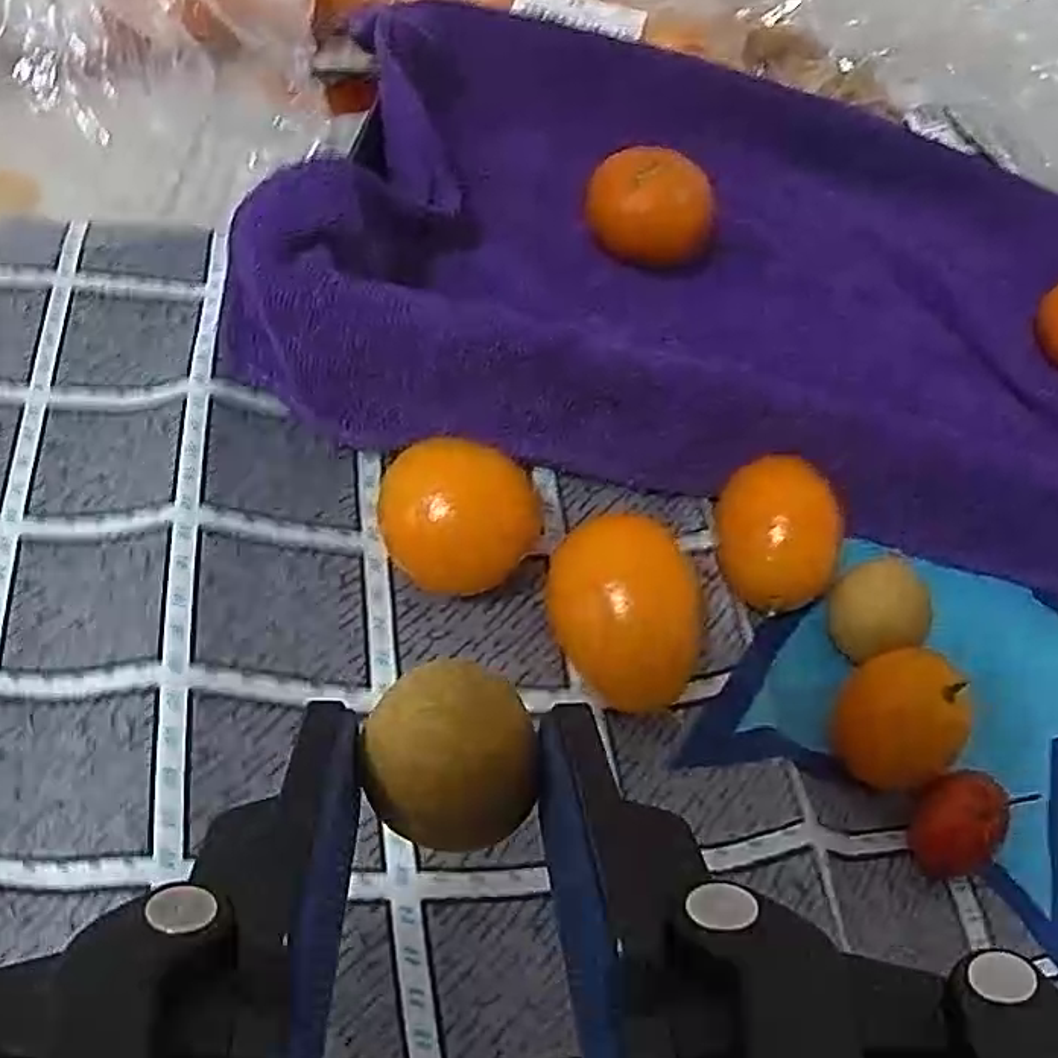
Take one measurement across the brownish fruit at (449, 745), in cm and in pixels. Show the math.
Real size ≈ 2.5 cm
Opposite edges: (441, 658), (460, 853)
Size in the image = √((460 − 441)² + (853 − 658)²) = 196 px
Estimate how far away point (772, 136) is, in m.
0.35
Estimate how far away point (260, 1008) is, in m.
0.07
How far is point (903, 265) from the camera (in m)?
0.32
